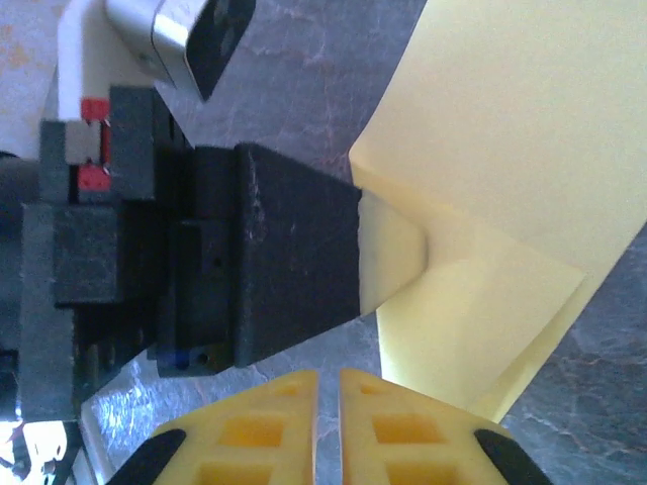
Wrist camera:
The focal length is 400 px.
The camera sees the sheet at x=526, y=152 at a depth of 121 mm.
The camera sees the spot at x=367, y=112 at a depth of 161 mm.
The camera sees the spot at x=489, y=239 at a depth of 126 mm.
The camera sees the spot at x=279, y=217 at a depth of 104 mm.
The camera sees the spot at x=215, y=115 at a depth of 231 mm.
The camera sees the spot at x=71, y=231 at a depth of 75 mm.
